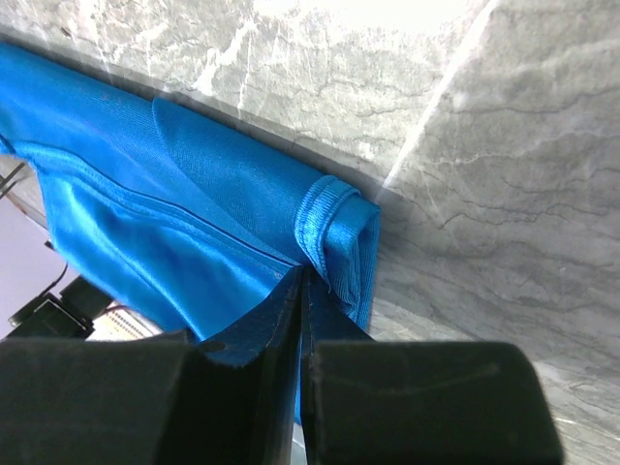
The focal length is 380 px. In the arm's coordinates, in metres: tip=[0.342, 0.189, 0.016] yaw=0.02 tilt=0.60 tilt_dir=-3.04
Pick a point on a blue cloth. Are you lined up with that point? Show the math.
Blue cloth: pixel (175, 212)
Going straight down, the gripper lands at: (311, 267)
Gap right in the image ≈ -0.072 m
Gap up in the image ≈ -0.006 m (measured parallel to the ground, though from here the point appears above the landing spot)
Image right, in the arm's axes = (cos(yaw), sin(yaw)) = (cos(0.02), sin(0.02)) = (1.000, 0.020)
Image up, in the arm's axes = (-sin(yaw), cos(yaw)) = (-0.020, 1.000)
Move = gap right × image right + gap up × image up = -0.072 × (1.000, 0.020) + (-0.006) × (-0.020, 1.000) = (-0.072, -0.007) m
Goal = tip + move = (0.342, 0.189) + (-0.072, -0.007) = (0.270, 0.182) m
Distance to move = √((-0.072)² + (-0.007)²) = 0.072 m
Lined up (within 0.02 m)? 0.072 ≥ 0.02, so no
